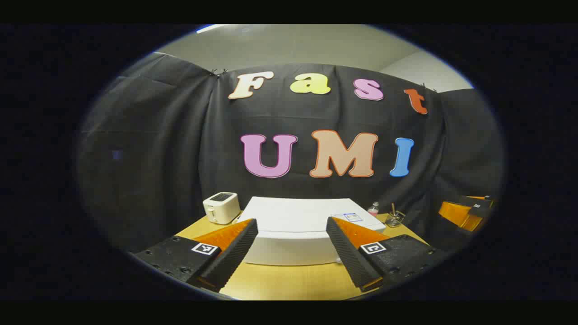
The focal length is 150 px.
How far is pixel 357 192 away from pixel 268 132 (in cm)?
61.1

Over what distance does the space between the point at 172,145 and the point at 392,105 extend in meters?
1.236

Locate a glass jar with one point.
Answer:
(394, 219)

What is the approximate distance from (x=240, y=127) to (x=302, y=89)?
1.409ft

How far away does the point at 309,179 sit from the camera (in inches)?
28.84

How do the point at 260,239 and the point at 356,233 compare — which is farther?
the point at 260,239

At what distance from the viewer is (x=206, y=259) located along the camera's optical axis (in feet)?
0.175

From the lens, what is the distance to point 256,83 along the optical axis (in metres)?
0.725

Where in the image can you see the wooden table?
(289,282)

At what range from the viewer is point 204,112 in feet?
2.508

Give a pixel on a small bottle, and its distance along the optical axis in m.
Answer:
[373,208], 0.607 m

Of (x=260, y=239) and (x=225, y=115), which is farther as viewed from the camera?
(x=225, y=115)

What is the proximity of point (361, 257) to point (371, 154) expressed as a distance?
756 millimetres

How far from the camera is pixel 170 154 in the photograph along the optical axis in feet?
1.910

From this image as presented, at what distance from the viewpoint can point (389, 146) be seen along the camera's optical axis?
2.107 feet

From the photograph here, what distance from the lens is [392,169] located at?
2.155 feet

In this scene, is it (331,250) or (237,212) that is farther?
(237,212)

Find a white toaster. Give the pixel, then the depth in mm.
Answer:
(221, 208), 596 mm

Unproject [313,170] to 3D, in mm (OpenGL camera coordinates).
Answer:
(127, -33, -724)

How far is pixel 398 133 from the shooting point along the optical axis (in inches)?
23.87

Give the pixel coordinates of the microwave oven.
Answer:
[298,225]

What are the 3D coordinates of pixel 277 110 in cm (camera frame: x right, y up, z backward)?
(-6.3, 33.3, -72.8)
